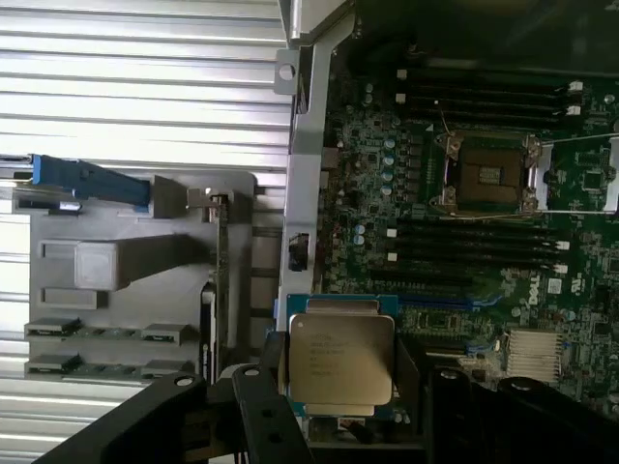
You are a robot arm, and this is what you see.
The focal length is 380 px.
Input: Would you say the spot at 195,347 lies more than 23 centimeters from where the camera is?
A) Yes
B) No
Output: A)
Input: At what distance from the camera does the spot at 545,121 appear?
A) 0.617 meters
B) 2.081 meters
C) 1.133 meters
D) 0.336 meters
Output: D)
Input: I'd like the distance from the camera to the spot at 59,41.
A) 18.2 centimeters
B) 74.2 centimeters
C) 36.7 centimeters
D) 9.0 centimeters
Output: C)
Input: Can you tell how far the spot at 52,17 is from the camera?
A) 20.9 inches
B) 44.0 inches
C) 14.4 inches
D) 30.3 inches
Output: C)
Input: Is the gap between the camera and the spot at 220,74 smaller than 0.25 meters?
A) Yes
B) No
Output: B)
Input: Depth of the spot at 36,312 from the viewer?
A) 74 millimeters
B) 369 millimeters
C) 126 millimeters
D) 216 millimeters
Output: B)
